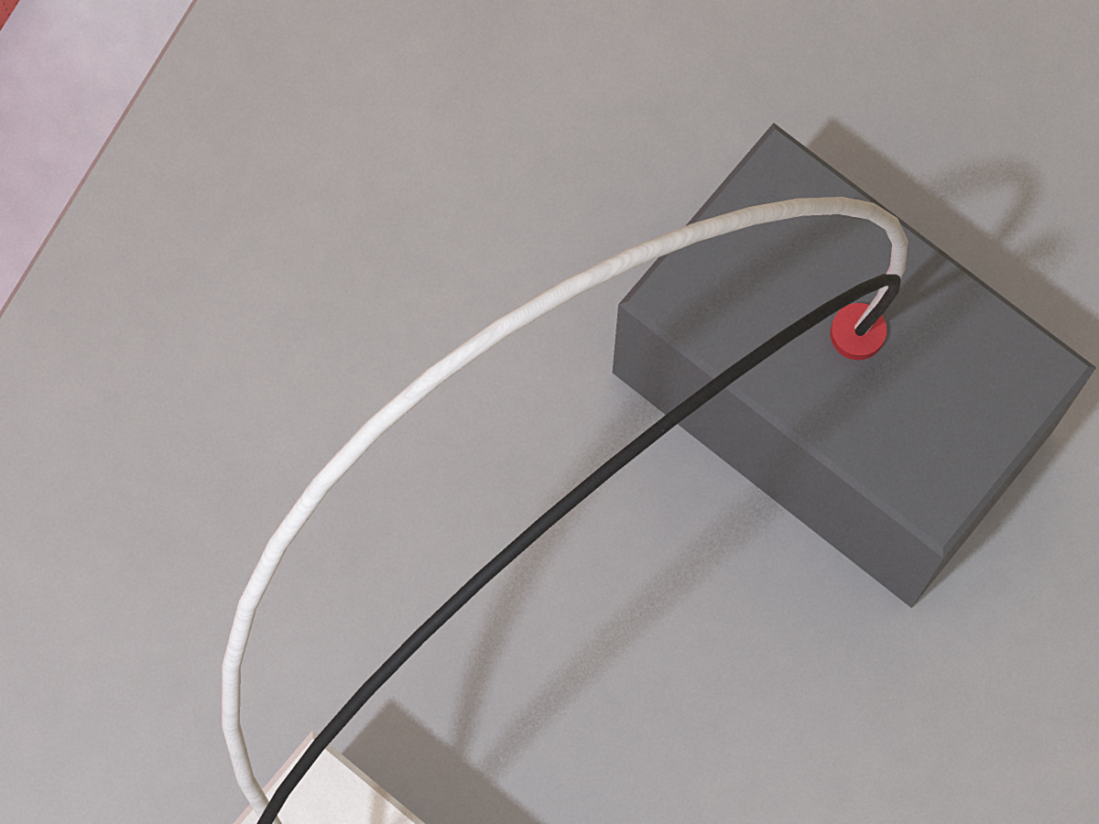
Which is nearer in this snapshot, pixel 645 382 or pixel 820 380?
pixel 820 380

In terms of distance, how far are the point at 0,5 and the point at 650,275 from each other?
101.3 centimetres

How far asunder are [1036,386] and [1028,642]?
0.10 meters

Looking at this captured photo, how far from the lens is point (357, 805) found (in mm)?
813

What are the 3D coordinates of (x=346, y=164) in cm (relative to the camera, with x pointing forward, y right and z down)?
(94.2, -6.7, -8.2)

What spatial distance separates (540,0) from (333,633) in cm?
22.5

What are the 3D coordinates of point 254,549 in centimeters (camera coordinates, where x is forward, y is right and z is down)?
(90.8, -9.4, 4.4)

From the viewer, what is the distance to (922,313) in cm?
84.8

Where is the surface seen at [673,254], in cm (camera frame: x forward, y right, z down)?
(85.2, 3.7, -4.7)

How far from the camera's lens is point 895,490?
0.83 meters

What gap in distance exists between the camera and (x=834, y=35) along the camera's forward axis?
0.95 metres

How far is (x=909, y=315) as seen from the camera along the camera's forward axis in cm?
84.8

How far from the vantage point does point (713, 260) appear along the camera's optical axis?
2.795 ft

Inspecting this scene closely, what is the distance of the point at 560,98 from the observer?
948 mm

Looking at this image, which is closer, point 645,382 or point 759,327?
point 759,327

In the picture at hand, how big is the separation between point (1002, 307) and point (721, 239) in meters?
0.09

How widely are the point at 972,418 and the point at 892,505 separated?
36mm

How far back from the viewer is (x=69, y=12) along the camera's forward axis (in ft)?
5.88

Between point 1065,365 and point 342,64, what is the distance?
10.50 inches

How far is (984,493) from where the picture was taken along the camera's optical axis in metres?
0.83
